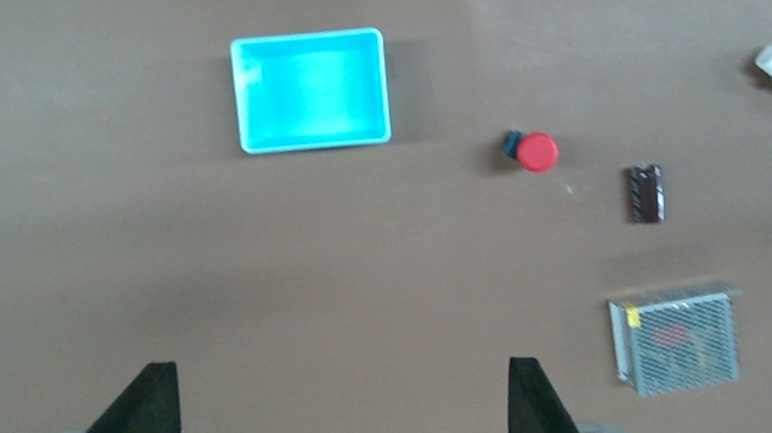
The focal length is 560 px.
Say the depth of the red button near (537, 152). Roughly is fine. Depth: 54 cm.
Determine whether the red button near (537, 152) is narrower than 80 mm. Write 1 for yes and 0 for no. 1
